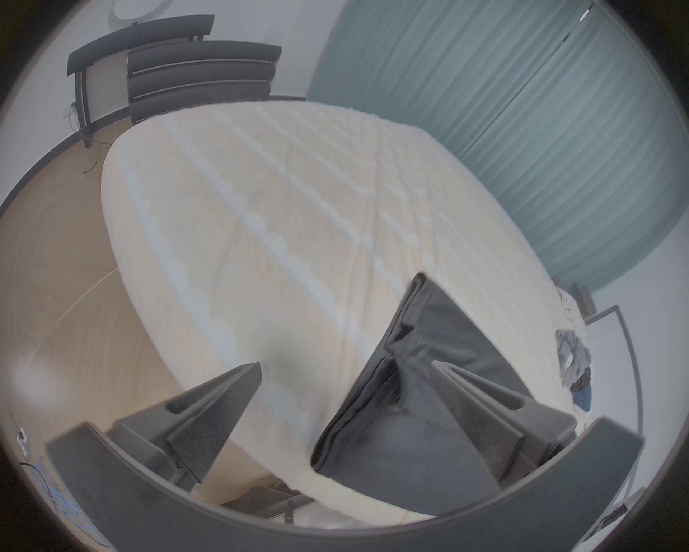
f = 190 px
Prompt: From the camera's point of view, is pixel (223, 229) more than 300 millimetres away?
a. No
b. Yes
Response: a.

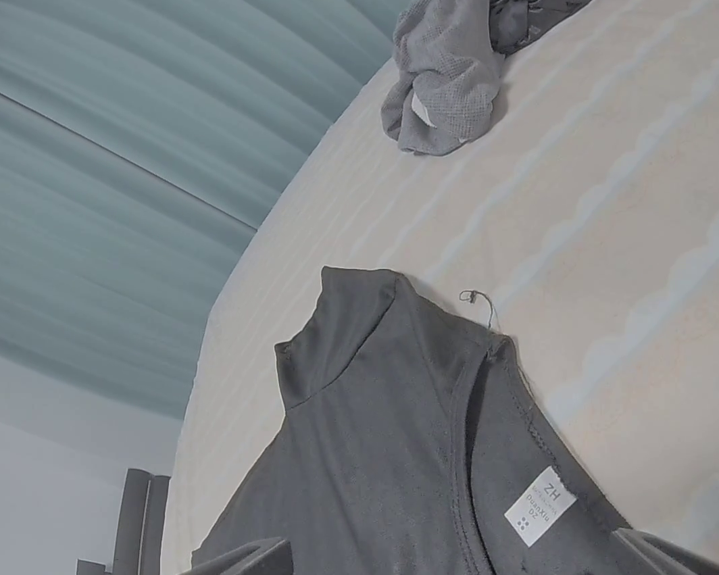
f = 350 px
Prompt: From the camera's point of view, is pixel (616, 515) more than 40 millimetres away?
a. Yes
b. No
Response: a.

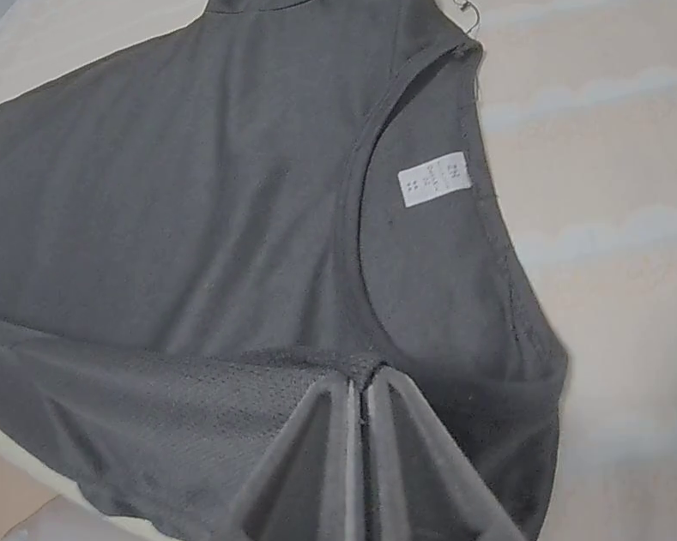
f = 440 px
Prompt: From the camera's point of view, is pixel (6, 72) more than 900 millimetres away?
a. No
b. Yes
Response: a.

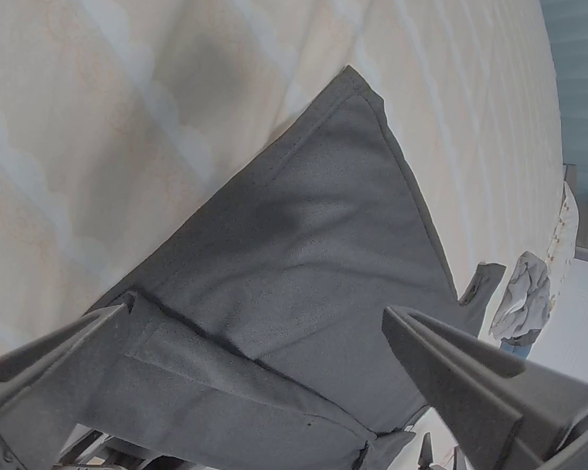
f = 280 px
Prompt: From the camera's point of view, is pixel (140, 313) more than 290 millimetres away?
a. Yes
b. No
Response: b.

